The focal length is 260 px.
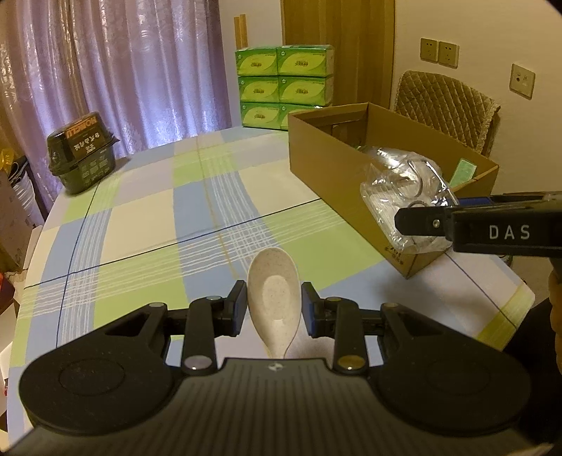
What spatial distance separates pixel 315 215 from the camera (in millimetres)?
435

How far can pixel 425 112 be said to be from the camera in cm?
77.5

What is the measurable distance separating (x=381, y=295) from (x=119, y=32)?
1668 mm

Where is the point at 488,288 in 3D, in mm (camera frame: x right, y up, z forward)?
(313, -94, 283)

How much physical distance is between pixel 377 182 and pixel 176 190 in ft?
1.423

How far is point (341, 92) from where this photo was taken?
2.825 ft

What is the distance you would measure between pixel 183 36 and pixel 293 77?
102.4 cm

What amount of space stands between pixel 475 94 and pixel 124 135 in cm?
171.3

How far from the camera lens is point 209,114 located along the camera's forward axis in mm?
1506

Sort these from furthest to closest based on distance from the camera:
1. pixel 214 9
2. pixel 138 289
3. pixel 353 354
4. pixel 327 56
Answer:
pixel 214 9, pixel 327 56, pixel 138 289, pixel 353 354

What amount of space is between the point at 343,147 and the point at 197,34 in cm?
137.6

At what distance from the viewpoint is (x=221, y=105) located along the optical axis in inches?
58.87

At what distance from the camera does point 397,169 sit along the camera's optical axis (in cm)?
19.4

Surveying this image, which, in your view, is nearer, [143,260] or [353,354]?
[353,354]

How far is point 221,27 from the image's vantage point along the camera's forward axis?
115.0cm

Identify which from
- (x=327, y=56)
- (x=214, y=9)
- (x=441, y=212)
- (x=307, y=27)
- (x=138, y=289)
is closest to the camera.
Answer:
(x=441, y=212)

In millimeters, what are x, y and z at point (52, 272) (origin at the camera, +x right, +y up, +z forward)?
(-411, -88, 347)

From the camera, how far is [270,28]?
719 mm

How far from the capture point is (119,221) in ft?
1.484

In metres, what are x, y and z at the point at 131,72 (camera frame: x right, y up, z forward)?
(-0.828, 0.872, 1.148)

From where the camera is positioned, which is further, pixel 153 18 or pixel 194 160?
pixel 153 18

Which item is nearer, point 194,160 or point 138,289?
point 138,289

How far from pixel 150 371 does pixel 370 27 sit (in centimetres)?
110.3
